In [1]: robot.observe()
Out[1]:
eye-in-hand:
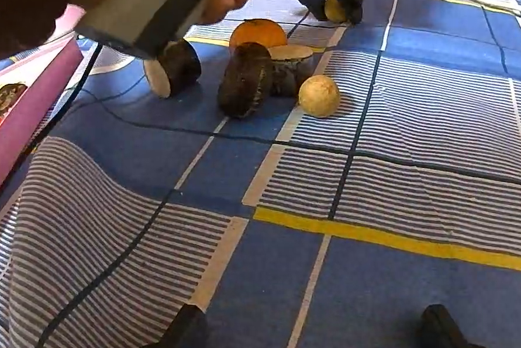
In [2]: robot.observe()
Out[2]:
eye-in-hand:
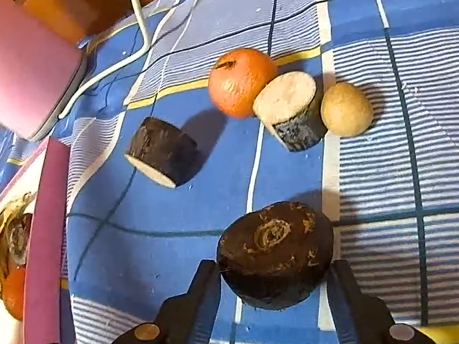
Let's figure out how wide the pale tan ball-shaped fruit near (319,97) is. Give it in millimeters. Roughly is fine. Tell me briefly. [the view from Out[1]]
Close to 23 millimeters.
